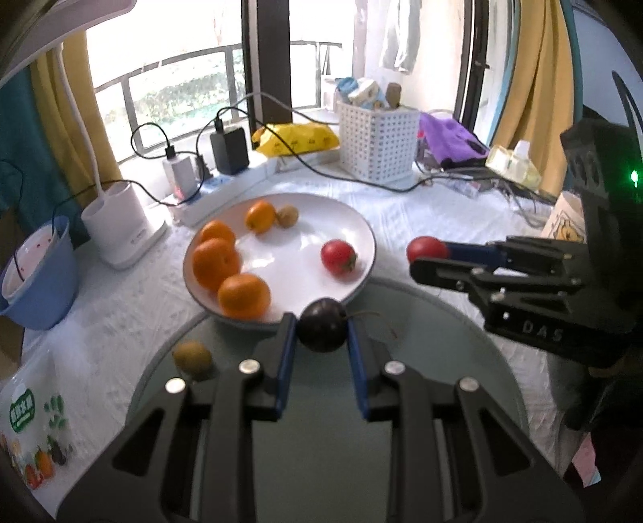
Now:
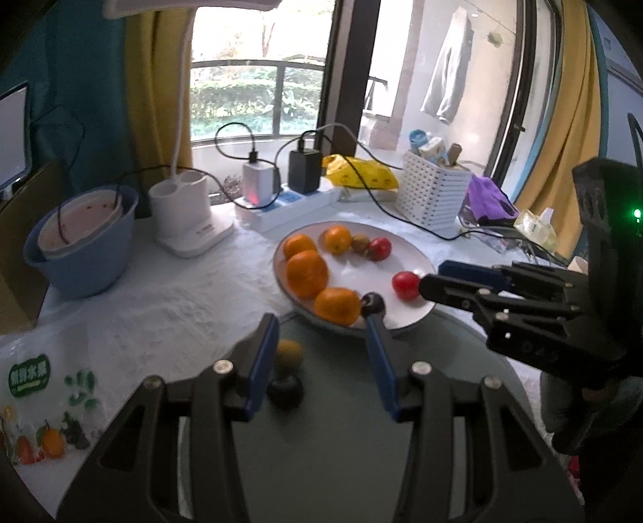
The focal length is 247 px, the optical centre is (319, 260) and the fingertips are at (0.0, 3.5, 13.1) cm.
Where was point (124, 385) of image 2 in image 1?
[81, 402]
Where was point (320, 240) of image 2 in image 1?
[241, 222]
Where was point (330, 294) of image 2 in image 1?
[230, 285]
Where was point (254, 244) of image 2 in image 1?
[183, 240]
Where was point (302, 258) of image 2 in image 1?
[204, 249]
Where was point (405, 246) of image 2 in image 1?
[340, 209]
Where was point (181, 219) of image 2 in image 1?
[113, 232]
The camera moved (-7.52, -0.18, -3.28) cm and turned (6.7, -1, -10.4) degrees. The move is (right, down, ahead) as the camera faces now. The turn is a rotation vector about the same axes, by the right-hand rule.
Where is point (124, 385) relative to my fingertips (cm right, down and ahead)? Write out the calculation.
Same point in image 1: (81, 402)
Lens distortion: too large to triangulate
Depth ≈ 13.6 cm
Right of the camera ≈ -16.1 cm
Down from the camera ≈ 10.3 cm
From the fingertips = (right, down, depth) - fingertips = (-16.1, 10.3, 13.6) - (0.0, 3.5, 13.1) = (-16.1, 6.8, 0.5) cm
Would the fingertips close on that exact spot? no
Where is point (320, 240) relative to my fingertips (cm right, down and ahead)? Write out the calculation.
Same point in image 1: (241, 222)
Lens distortion: small
With the camera's turn undone = (241, 222) rotated by (-6.7, 1, 10.4) degrees = (252, 238)
Shift in x = 252 - 320 = -68 px
Pixels from centre = 252 - 319 = -67 px
Depth = (focal length × move right - pixels from centre × move ahead) / shift = (247 × (-7.52) - (-67) × (-3.28)) / (-68) = (-1857.44 - 219.76) / (-68) = -2077.2 / (-68) = 30.5 cm
Right of the camera = (x - centre x) × depth / focal length = (320 - 319) × 30.5 / 247 = 0.1 cm
Down from the camera = (y - centre y) × depth / focal length = (240 - 260) × 30.5 / 247 = -2.5 cm
From the fingertips = (right, down, depth) - fingertips = (0.1, -2.5, 30.5) - (0.0, 3.5, 13.1) = (0.1, -6.0, 17.4) cm
Would the fingertips close on that exact spot? no
